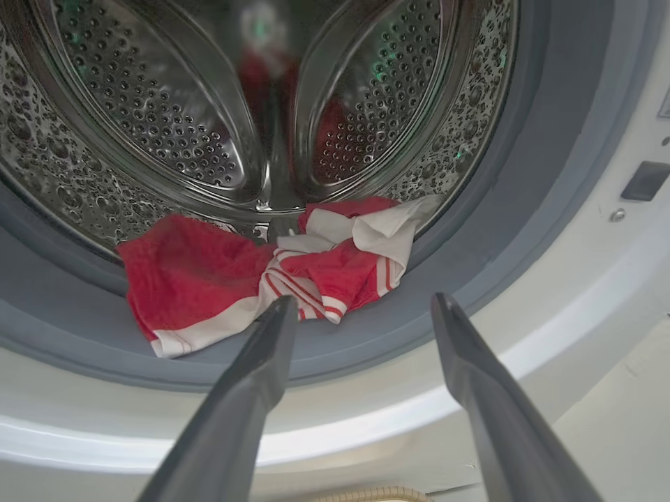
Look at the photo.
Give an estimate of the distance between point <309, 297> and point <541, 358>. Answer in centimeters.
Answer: Straight line: 16.4 cm.
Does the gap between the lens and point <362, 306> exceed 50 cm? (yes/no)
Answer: No
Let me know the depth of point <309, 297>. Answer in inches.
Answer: It's about 8.8 in away.
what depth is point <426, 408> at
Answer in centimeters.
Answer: Looks like 24.2 cm.
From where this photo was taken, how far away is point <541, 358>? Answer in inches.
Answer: 8.7 in from the camera.
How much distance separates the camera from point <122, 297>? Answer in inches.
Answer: Estimated at 8.0 in.
